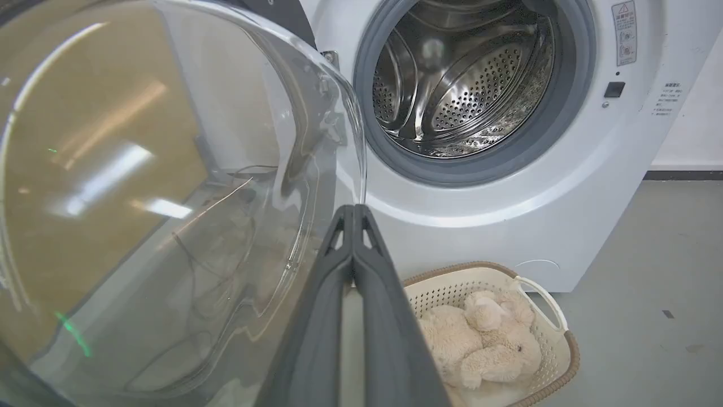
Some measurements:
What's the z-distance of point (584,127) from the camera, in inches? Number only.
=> 16.4
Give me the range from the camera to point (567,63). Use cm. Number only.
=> 37.6
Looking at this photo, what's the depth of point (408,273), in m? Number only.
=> 0.619
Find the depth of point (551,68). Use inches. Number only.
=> 15.9
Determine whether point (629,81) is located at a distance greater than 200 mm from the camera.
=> Yep.
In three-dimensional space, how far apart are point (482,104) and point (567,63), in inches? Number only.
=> 12.6
